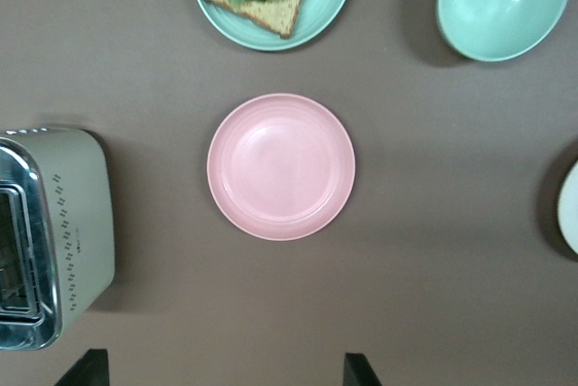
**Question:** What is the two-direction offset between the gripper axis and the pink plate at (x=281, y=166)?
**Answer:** 5.0 centimeters right and 10.7 centimeters up

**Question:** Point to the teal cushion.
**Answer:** There isn't a teal cushion in this view.

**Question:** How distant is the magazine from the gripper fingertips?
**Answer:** There isn't a magazine in this view.

